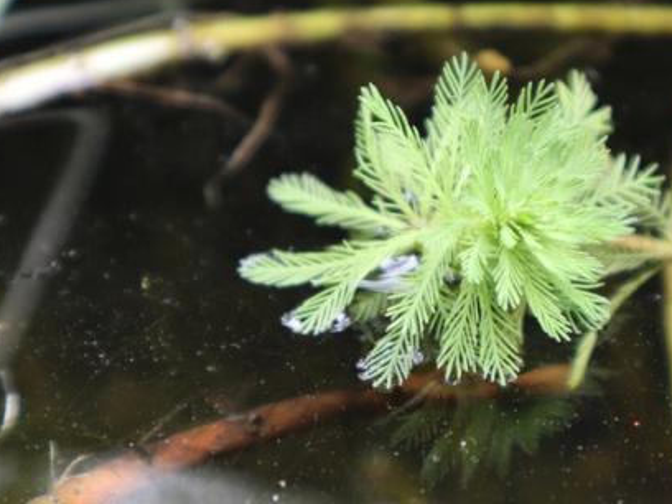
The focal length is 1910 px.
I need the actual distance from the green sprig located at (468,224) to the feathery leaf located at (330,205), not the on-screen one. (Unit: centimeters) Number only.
3.4
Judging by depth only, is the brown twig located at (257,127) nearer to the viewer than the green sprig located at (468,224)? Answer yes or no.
no
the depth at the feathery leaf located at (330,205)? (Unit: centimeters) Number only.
33.9
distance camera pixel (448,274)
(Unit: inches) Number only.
12.6
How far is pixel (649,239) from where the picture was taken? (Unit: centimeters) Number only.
35.0
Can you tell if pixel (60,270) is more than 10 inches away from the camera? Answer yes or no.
yes
